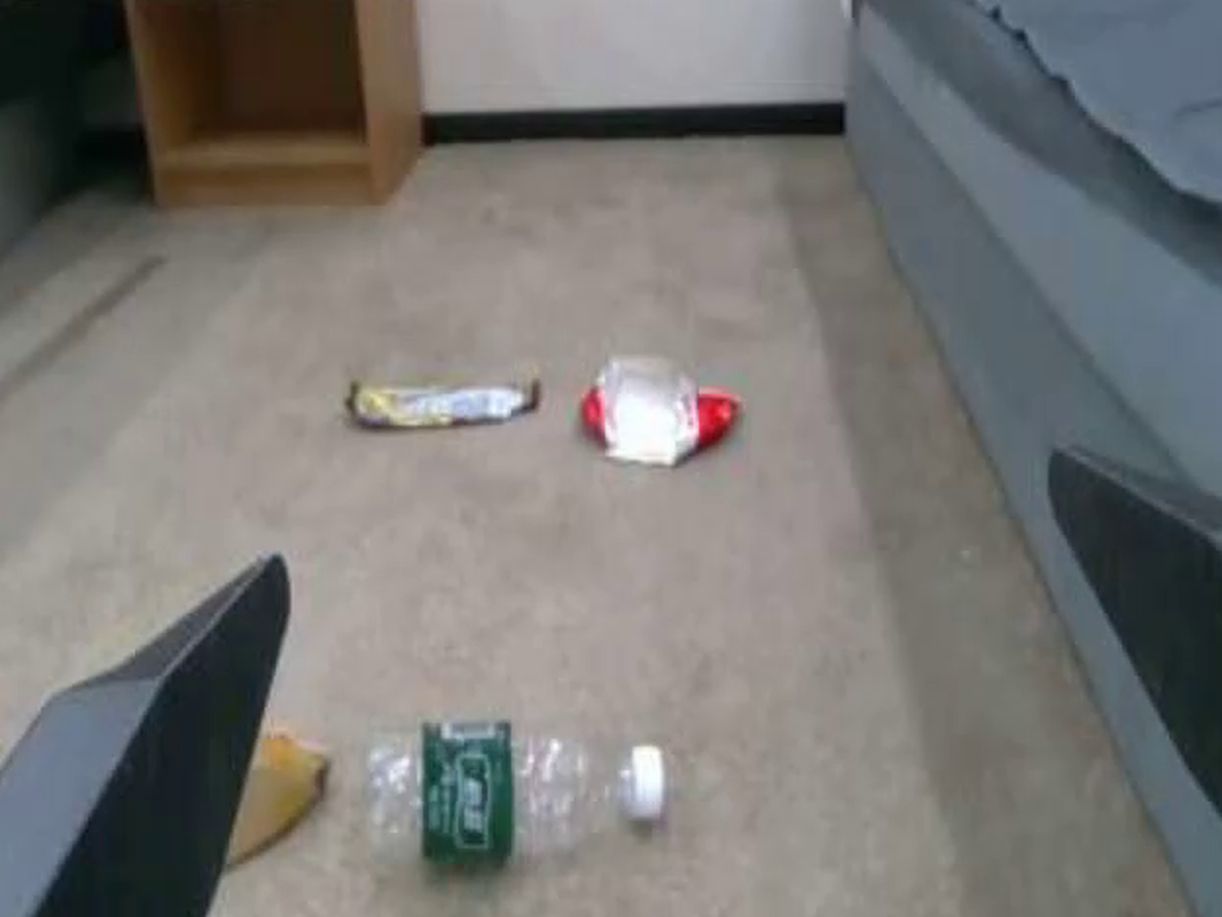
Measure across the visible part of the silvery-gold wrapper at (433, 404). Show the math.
Physical span ≈ 20.1 cm
Endpoints: (345, 406), (537, 403)
Span in pixels = √((537 - 345)² + (406 - 403)²) = 192 px
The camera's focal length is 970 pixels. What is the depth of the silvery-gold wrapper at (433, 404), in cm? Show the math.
Depth = focal length × physical span / span in pixels = 970 × 20.1 / 192 = 101.5 cm
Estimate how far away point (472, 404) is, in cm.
101.4
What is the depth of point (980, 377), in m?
0.882
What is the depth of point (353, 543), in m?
0.839
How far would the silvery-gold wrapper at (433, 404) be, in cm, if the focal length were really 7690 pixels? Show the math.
Depth = focal length × physical span / span in pixels = 7690 × 20.1 / 192 = 805.0 cm
